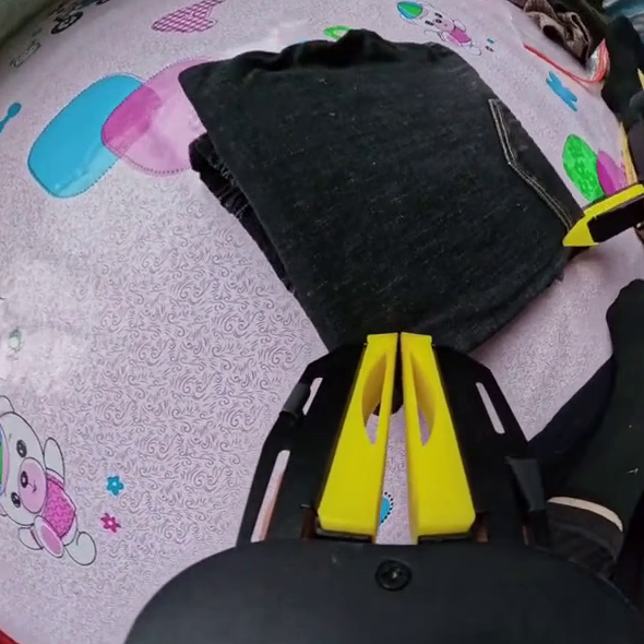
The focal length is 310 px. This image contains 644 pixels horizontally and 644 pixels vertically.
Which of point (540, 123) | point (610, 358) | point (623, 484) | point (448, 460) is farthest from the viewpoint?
point (540, 123)

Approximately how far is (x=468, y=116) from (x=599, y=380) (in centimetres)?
36.1

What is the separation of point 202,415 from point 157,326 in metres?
0.081

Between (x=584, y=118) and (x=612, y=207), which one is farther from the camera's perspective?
(x=584, y=118)

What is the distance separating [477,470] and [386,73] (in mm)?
356

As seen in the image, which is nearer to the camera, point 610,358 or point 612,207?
point 612,207

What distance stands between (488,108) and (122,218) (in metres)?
0.399

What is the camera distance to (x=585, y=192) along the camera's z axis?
0.350 metres

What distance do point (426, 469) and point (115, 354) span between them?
26.1 cm

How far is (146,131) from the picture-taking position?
26.6 cm

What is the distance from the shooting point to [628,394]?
0.784 ft

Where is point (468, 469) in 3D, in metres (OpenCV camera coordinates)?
(0.036, 0.037, 0.065)

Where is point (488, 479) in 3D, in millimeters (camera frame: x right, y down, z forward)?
(40, 39, 61)

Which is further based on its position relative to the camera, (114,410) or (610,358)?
(610,358)

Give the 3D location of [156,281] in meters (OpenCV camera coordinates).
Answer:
(-0.143, -0.036, 0.247)

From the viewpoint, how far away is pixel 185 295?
9.81 inches

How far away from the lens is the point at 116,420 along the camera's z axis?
224mm

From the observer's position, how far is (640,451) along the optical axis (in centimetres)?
19.7

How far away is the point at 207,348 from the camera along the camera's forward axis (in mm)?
245

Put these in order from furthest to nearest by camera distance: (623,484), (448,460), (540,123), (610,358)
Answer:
1. (540,123)
2. (610,358)
3. (623,484)
4. (448,460)

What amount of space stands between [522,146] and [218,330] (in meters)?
0.372

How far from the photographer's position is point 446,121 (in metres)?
0.259

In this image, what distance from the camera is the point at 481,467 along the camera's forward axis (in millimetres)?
65
